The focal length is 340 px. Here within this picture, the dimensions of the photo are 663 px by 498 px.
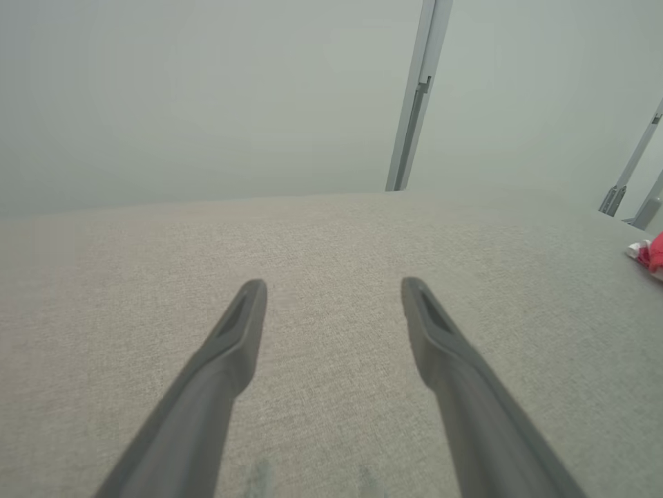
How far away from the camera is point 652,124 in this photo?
1.00 m

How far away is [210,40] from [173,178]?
9.25 inches

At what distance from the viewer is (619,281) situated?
321 mm

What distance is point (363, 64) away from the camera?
621 mm

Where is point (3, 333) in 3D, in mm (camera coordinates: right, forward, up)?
(-189, 193, -48)

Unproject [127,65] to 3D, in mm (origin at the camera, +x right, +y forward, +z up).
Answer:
(-302, 493, 271)

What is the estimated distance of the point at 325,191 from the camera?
0.73 meters

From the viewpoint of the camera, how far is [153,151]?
1.863ft

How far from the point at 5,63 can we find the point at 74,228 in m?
0.34

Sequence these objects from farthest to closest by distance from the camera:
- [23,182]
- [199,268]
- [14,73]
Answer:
[23,182]
[14,73]
[199,268]

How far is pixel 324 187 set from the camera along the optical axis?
0.73 m

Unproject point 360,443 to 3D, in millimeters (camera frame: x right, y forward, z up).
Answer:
(14, 164, -93)

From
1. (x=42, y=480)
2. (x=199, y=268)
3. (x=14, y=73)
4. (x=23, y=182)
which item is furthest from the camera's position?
(x=23, y=182)

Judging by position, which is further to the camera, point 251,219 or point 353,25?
point 353,25

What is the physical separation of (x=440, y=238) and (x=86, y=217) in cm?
34.5

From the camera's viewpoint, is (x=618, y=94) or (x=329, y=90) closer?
(x=329, y=90)

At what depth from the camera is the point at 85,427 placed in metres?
0.15

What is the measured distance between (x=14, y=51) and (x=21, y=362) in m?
0.49

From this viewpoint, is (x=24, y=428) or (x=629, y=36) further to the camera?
(x=629, y=36)

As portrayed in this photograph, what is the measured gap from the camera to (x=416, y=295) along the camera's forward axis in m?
0.09

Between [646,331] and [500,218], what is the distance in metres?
0.20

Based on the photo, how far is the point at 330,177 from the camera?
72.1cm

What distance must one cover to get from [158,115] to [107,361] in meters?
0.48
